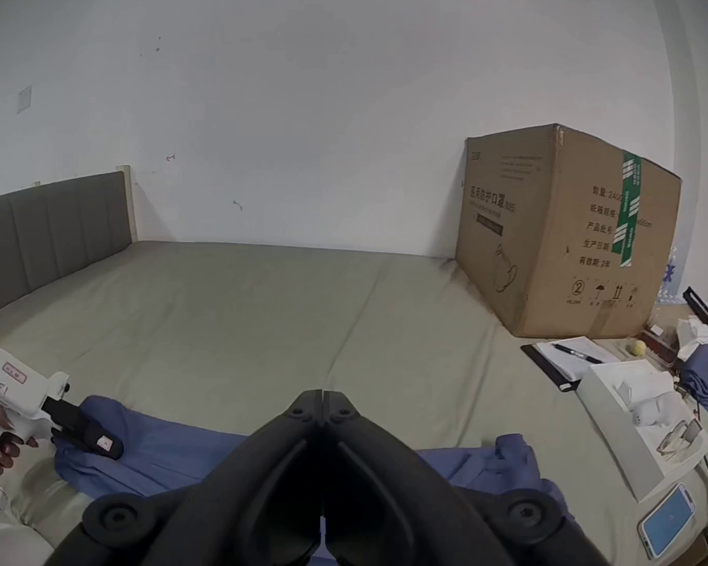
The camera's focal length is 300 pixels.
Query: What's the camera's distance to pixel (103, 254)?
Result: 95.8 cm
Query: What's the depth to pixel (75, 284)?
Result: 69.0 cm
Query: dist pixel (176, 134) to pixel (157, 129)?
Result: 11.5 cm
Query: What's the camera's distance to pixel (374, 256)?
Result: 115.2 cm
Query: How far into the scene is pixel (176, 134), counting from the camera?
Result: 102.4 cm
